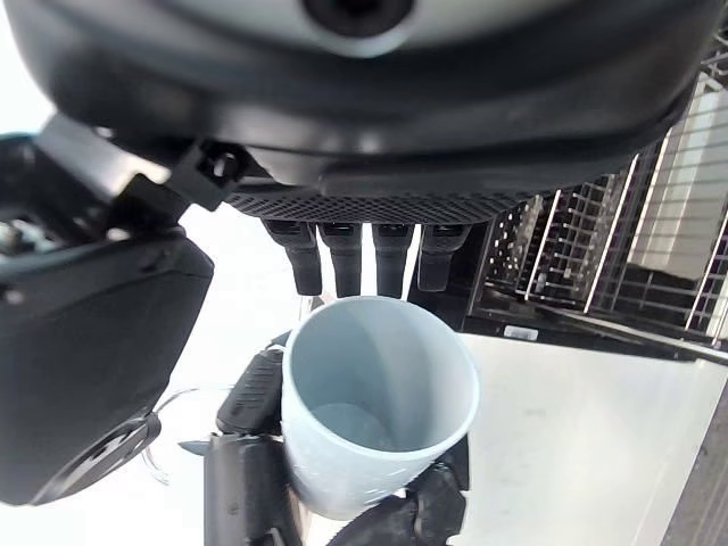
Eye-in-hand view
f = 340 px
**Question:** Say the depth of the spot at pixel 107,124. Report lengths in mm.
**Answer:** 53

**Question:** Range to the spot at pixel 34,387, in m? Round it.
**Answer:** 0.07

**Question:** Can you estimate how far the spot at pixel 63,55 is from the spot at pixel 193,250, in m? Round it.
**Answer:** 0.04

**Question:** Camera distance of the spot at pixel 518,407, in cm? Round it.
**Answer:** 61

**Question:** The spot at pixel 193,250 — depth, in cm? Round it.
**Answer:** 8

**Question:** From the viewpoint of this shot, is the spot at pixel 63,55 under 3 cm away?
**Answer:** no

